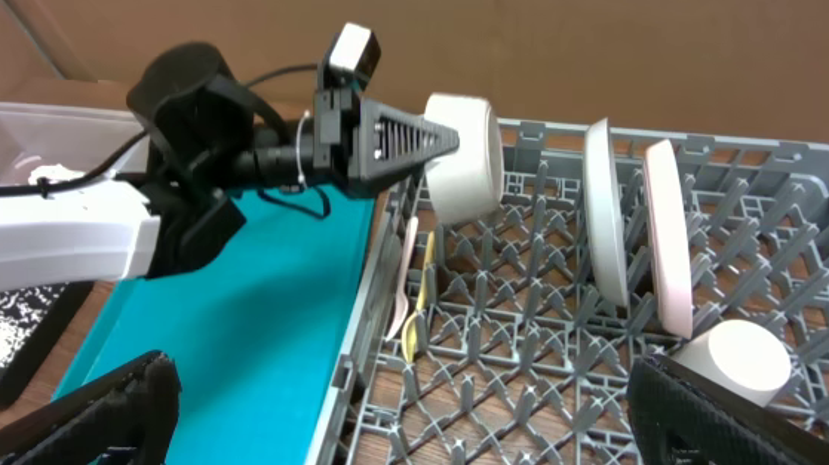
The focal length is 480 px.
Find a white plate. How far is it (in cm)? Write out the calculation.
Position in the image: (602, 190)
Opposite edges: (594, 123), (612, 303)
Apparent size = sqrt((612 - 594)^2 + (303 - 123)^2) = 181 px
Physical size: about 15.9 cm
Depth = focal length * physical size / apparent size = 480 * 15.9 / 181 = 42.2 cm
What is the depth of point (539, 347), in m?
0.50
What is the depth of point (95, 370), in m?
0.54
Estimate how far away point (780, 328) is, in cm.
47.4
